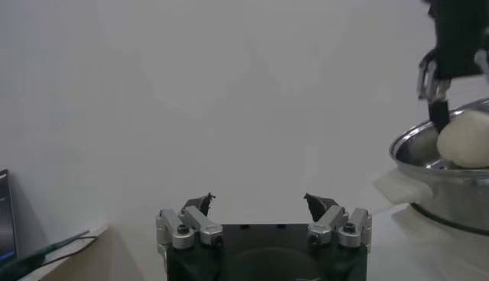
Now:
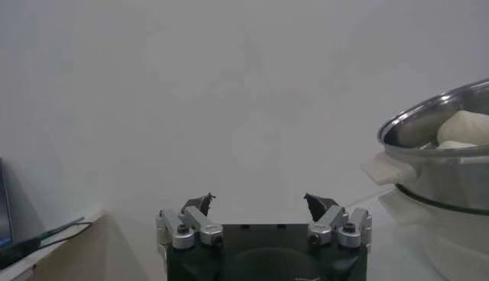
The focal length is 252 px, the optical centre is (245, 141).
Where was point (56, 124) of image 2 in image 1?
[63, 137]
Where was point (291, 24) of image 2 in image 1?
[298, 37]
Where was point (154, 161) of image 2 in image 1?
[160, 174]
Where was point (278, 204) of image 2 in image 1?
[285, 218]
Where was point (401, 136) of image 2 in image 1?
[413, 152]
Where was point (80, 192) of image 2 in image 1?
[85, 204]
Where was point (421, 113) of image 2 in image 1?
[432, 128]
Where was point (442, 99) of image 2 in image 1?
[455, 114]
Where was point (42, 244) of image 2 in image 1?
[47, 260]
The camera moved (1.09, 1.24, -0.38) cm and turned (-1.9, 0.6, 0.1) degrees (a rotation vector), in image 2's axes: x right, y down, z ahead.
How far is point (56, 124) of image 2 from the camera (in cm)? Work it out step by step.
Match in image 1: (63, 137)
Lens distortion: small
Without the rotation = (63, 137) rotated by (1.9, -0.6, -0.1) degrees = (59, 129)
Disparity in y = 129 - 124 = 5 px, too small to triangulate
Depth: about 66.1 cm
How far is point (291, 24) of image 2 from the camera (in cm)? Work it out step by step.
Match in image 1: (298, 37)
Lens distortion: small
Without the rotation = (298, 37) rotated by (1.9, -0.6, -0.1) degrees = (296, 27)
Disparity in x = 296 - 291 = 5 px, too small to triangulate
Depth: about 59.3 cm
